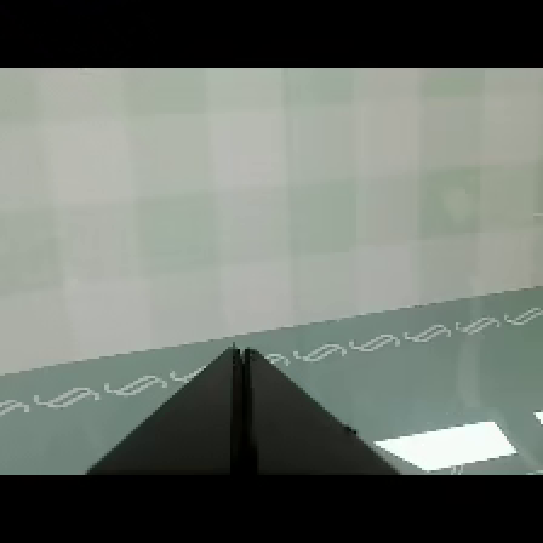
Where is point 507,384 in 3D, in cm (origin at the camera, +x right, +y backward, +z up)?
(16.5, -37.6, -6.7)

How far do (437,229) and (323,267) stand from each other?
7.3cm

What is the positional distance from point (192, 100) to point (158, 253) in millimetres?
78

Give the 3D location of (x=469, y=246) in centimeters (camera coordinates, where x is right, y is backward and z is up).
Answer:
(12.8, -34.6, 2.1)

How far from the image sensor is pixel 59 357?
0.966ft

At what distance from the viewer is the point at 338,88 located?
0.30 meters

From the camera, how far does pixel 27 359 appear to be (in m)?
0.29

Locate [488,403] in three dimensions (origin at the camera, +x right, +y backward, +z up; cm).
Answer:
(15.2, -37.5, -7.9)

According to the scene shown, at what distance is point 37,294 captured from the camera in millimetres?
285

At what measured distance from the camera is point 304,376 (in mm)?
336

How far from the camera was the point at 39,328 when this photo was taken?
28.9 centimetres

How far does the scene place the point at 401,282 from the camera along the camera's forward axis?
1.113ft

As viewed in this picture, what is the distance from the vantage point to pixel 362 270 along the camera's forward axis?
13.02 inches

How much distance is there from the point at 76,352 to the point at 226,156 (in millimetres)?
126

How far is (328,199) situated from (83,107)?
0.13 m

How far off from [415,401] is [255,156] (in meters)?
0.18

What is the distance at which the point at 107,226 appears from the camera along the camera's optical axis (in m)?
0.29

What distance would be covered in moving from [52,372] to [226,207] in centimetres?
12.2
